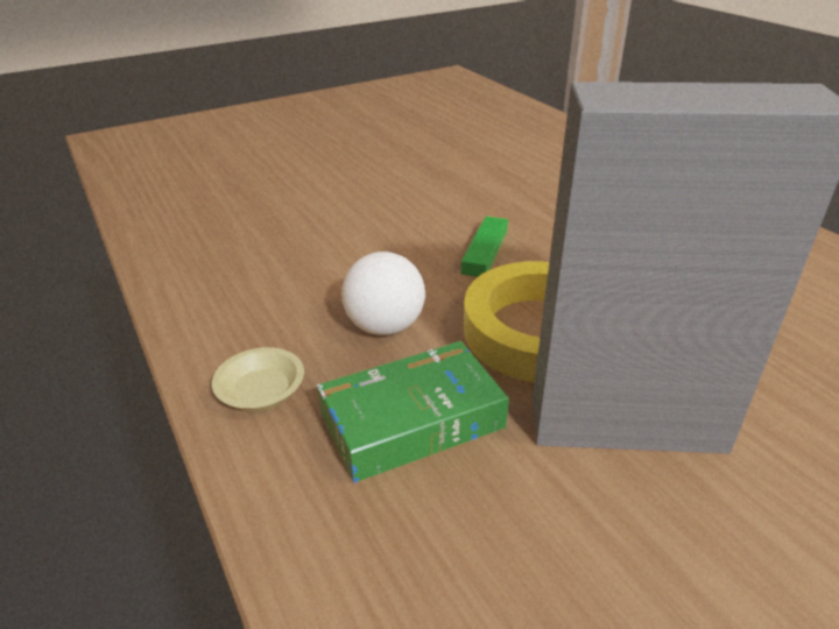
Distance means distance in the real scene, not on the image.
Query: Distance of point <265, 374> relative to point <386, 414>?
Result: 10 centimetres.
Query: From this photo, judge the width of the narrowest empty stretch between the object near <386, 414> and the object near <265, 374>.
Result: 2 centimetres.
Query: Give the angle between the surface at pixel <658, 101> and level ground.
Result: 0°.
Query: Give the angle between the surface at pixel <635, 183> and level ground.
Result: 90°.
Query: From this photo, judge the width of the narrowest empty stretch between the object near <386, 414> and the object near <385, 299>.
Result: 4 centimetres.
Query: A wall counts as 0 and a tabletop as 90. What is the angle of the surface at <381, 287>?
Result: 43°.
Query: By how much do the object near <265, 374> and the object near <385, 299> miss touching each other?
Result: 5 centimetres.
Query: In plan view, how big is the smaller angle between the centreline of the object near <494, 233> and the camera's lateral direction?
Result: 72°.
